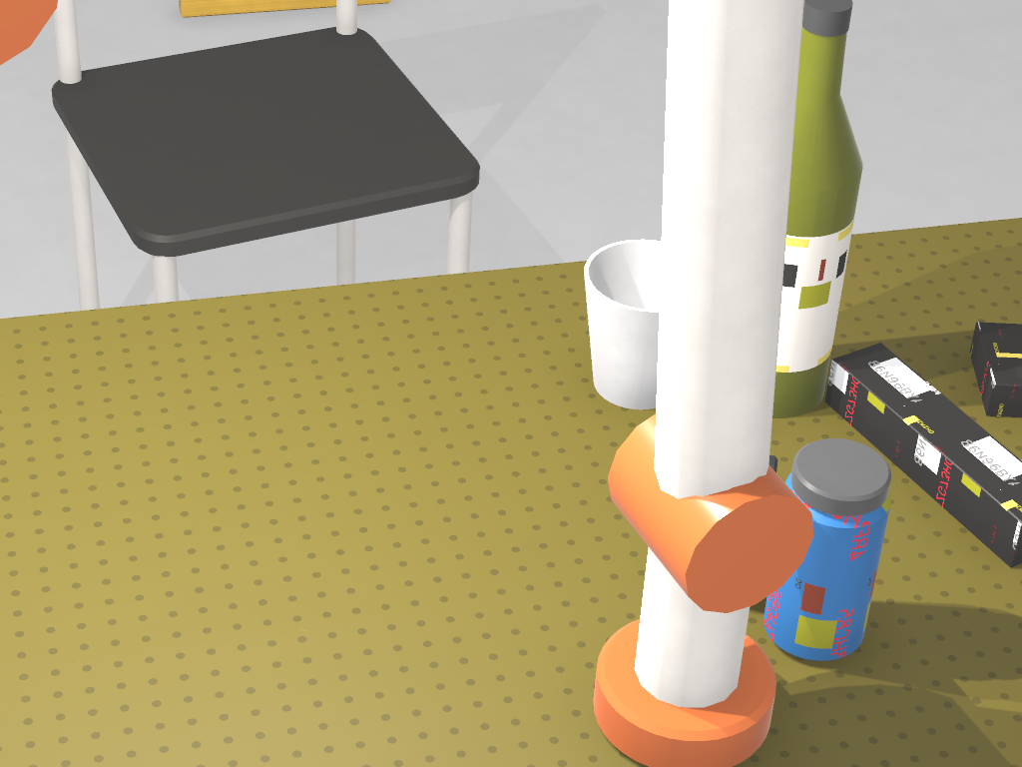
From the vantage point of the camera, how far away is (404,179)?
262.6 centimetres

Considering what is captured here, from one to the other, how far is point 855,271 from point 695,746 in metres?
0.550

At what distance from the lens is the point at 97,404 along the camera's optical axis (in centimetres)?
148.0

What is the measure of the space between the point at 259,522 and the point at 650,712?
1.007 ft

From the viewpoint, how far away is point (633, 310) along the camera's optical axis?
1.440 metres

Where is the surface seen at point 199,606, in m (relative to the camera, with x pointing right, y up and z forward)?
(-0.191, -0.136, 1.326)

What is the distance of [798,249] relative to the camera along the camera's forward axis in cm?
142.0

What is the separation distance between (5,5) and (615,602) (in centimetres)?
66.8

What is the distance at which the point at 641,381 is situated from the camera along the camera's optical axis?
4.872ft

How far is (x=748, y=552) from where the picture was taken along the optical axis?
1.147 metres

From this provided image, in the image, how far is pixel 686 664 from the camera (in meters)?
1.209

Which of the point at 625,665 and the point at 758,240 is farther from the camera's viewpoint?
the point at 625,665

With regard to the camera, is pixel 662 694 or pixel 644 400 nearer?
pixel 662 694

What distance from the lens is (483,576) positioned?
1.361 meters

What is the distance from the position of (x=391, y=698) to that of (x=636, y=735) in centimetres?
14.9

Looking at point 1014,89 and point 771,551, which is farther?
point 1014,89

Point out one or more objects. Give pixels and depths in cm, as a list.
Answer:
- cup (624, 326): 145.3 cm

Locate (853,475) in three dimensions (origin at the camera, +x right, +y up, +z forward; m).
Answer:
(0.197, -0.053, 1.250)
